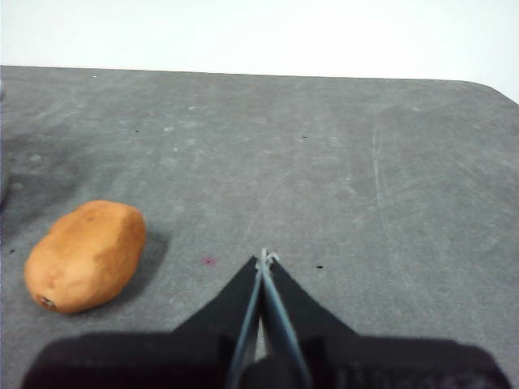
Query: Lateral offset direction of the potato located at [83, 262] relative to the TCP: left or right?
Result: Easy: left.
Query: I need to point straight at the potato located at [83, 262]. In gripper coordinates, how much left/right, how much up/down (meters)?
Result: It's 0.113 m left and 0.051 m down.
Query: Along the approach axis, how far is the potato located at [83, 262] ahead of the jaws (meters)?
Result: Something like 0.083 m.
